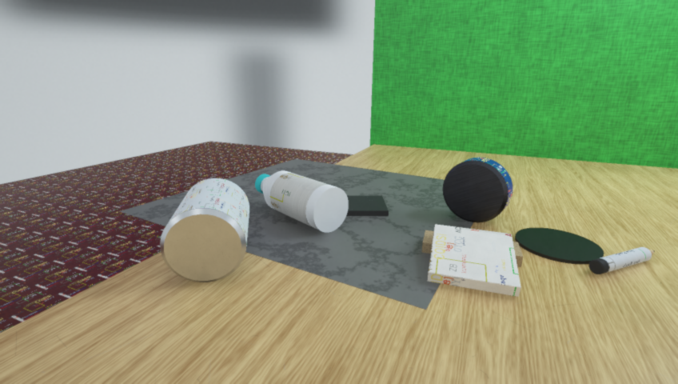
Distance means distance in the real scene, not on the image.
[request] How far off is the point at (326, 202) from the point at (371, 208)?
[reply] Around 10.0 cm
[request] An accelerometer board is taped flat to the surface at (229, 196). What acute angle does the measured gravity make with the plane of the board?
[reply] Around 57°
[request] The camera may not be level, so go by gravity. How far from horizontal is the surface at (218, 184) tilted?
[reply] Around 12°
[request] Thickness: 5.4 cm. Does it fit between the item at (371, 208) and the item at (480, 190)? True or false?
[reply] True
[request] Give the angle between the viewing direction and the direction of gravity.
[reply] Around 72°
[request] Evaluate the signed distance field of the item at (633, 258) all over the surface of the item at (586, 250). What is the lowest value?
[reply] Around 0.7 cm
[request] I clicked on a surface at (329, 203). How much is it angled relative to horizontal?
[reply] Around 90°
